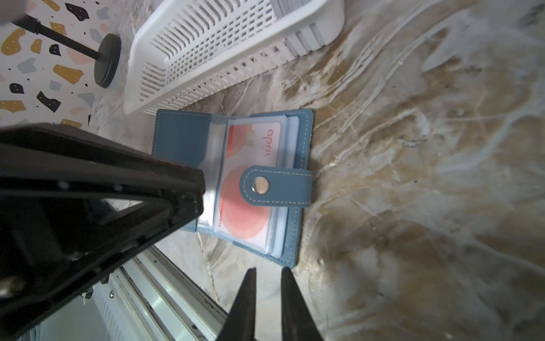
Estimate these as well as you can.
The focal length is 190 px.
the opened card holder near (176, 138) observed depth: 0.172 m
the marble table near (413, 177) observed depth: 0.099 m
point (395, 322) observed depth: 0.096 m
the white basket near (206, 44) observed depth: 0.223 m
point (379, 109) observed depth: 0.112 m
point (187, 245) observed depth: 0.200 m
